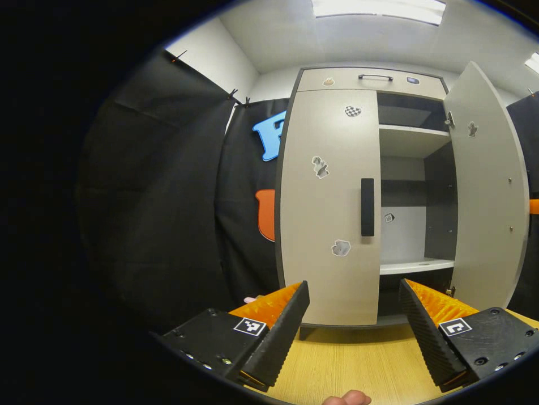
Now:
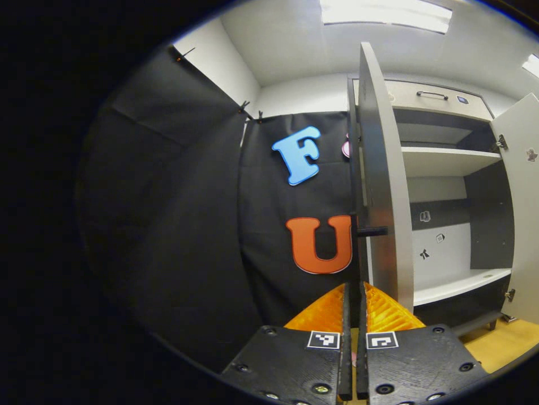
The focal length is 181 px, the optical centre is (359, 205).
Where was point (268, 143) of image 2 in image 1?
[250, 125]
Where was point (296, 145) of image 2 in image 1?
[273, 126]
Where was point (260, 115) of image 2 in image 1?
[247, 100]
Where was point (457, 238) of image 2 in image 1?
[408, 221]
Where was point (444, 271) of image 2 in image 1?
[391, 252]
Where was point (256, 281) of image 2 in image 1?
[226, 244]
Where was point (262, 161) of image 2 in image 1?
[244, 140]
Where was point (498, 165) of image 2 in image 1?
[449, 145]
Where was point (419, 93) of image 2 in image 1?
[361, 76]
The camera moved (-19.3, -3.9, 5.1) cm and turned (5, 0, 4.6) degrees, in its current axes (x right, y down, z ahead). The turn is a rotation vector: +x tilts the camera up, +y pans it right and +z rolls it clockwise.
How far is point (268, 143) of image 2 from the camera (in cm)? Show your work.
Match in image 1: (250, 125)
Lens distortion: too large to triangulate
Depth ≈ 77.2 cm
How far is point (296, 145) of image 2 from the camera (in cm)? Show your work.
Match in image 1: (273, 126)
Lens distortion: too large to triangulate
Depth ≈ 78.6 cm
